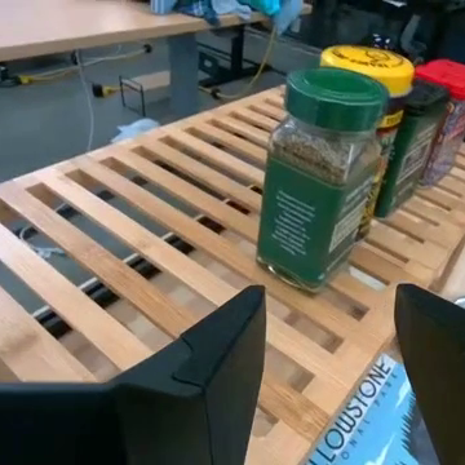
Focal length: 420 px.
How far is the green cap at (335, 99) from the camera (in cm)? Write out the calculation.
True size ≈ 4.2 cm
Edge pixels: (285, 93), (385, 105)
Apparent size = √((385 - 285)² + (105 - 93)²) = 101 px
Distance from the camera = focal length · true size / apparent size = 420 · 4.2 / 101 = 17.5 cm
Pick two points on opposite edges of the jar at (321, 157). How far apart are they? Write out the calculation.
True size ≈ 10.9 cm
Edge pixels: (289, 281), (345, 70)
Apparent size = √((345 - 289)² + (281 - 70)²) = 218 px
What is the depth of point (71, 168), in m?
0.295
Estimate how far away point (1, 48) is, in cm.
78.8
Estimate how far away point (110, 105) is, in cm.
230.6
